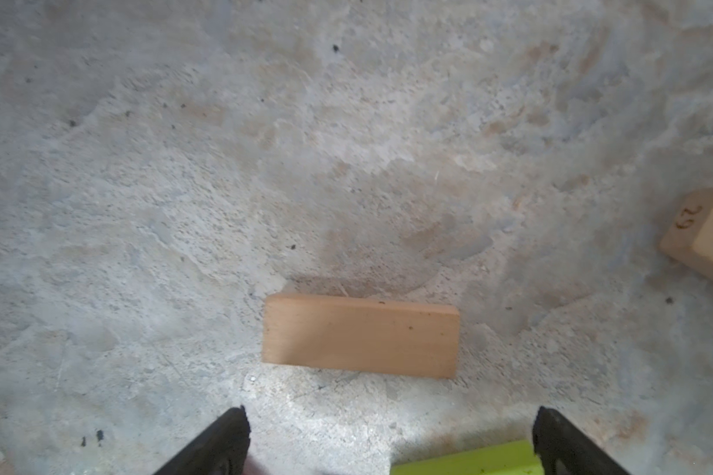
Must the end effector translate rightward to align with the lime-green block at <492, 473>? yes
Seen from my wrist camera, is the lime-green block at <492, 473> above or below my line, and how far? down: 3.1cm
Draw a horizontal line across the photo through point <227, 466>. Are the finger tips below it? no
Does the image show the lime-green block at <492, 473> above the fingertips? no
